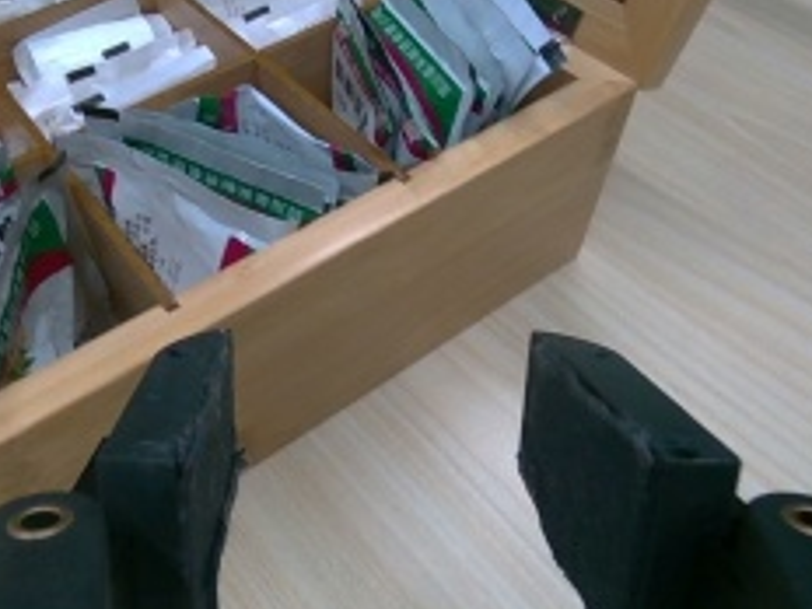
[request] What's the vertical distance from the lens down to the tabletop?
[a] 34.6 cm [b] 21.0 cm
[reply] [b] 21.0 cm
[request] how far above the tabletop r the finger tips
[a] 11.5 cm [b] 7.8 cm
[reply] [a] 11.5 cm
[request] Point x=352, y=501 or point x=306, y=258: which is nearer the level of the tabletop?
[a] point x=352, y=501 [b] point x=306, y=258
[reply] [a] point x=352, y=501
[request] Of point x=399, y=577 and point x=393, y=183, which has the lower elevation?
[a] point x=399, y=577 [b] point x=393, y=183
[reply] [a] point x=399, y=577
